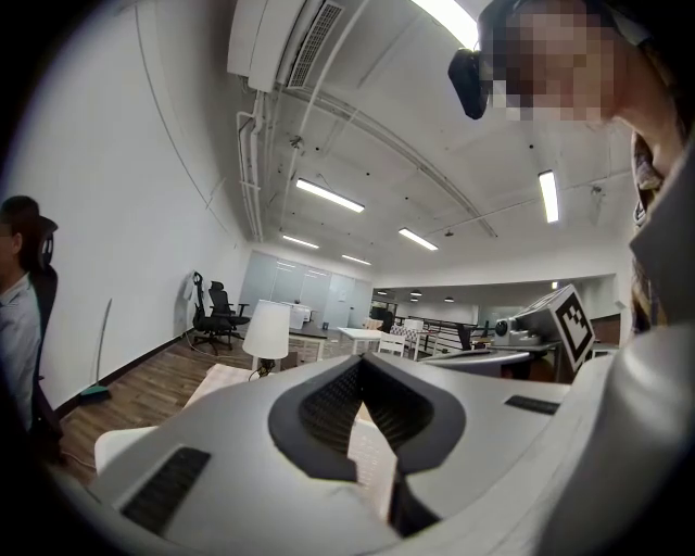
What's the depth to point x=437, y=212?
358.5 cm from the camera.
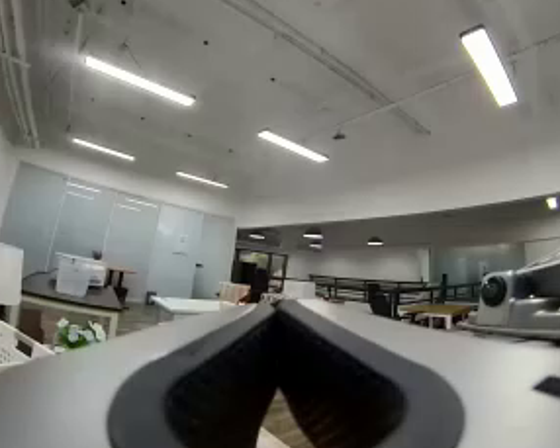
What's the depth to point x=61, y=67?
347.6 cm from the camera.
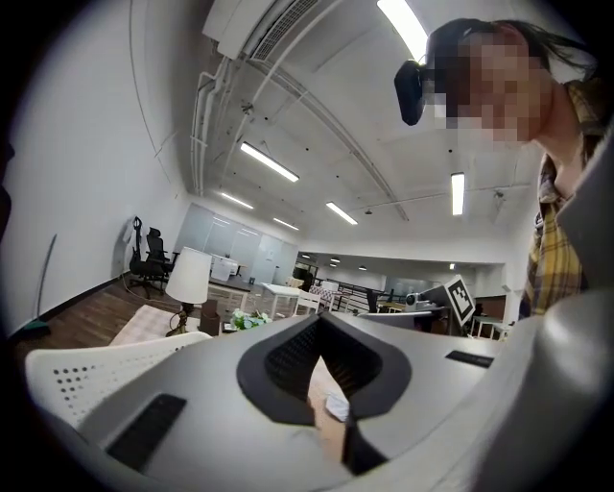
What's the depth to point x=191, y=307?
40.1 cm from the camera.
